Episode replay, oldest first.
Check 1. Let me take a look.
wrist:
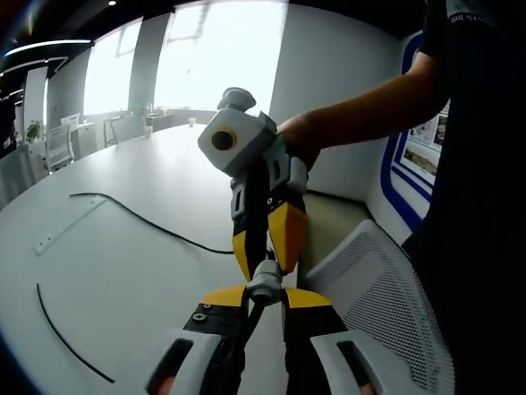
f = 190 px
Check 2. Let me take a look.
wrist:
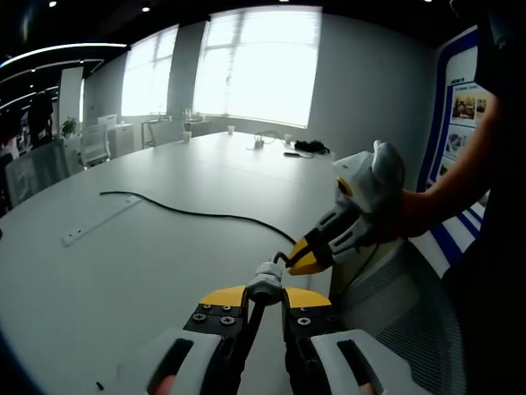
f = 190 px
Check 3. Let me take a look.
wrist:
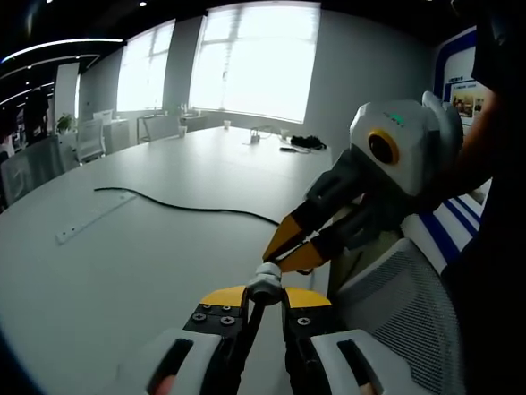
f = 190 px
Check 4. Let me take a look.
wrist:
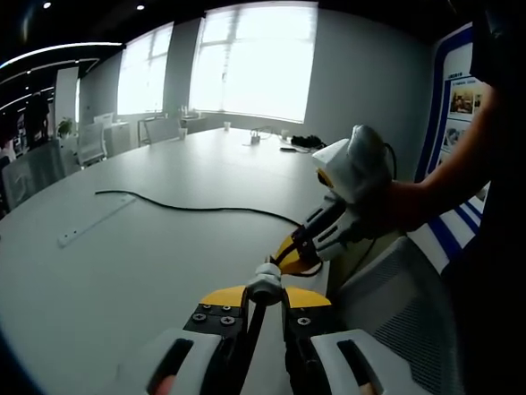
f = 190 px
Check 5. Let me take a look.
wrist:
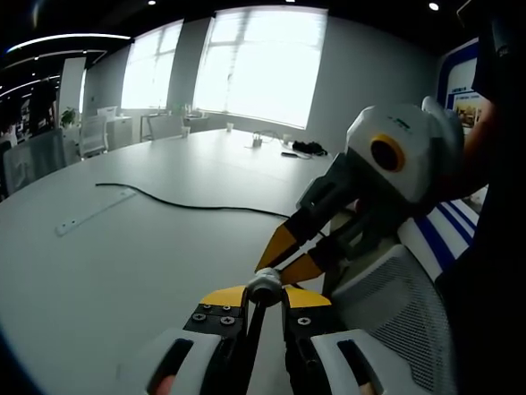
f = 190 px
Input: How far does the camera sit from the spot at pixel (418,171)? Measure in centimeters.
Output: 8.8cm.
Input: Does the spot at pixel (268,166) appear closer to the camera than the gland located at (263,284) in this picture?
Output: Nope.
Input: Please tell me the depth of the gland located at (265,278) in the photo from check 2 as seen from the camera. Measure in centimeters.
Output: 11.3cm.
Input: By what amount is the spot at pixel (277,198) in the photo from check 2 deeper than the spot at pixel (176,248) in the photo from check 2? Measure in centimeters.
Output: 28.1cm.
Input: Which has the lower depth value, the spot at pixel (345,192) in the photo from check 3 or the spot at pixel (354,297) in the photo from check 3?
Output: The spot at pixel (345,192) in the photo from check 3.
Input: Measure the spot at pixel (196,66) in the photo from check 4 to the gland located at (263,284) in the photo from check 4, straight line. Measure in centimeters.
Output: 347.5cm.
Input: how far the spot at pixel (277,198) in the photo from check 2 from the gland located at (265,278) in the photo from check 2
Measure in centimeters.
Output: 53.9cm.
